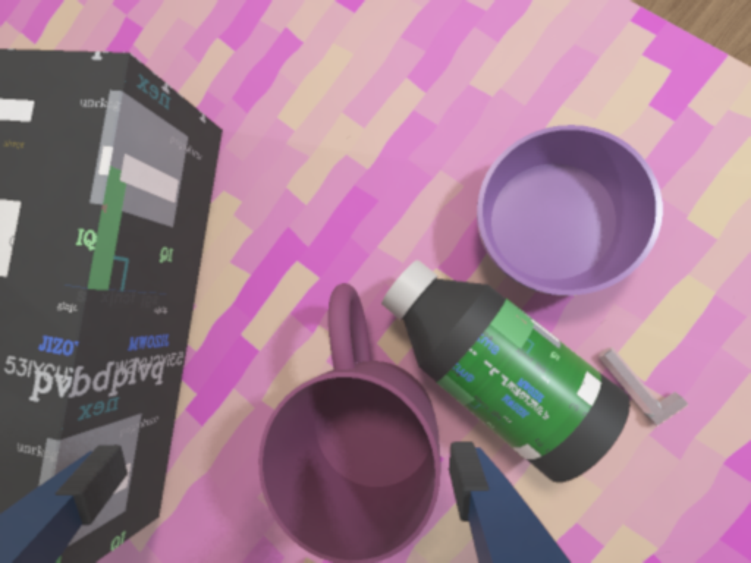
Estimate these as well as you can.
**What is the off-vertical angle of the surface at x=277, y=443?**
About 1 deg.

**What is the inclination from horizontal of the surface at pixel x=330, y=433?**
About 0 deg.

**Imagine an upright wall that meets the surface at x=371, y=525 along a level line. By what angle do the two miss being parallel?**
About 2 deg.

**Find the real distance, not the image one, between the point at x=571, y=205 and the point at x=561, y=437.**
About 5 inches.

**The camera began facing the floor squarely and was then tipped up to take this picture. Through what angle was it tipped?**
About 11 deg.

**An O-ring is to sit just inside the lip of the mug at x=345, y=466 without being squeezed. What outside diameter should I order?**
About 3 inches.

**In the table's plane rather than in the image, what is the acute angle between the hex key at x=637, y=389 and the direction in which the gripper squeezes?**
About 54 deg.

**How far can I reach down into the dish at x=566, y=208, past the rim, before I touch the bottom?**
About 1 inch.

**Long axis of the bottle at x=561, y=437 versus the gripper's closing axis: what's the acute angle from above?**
About 40 deg.

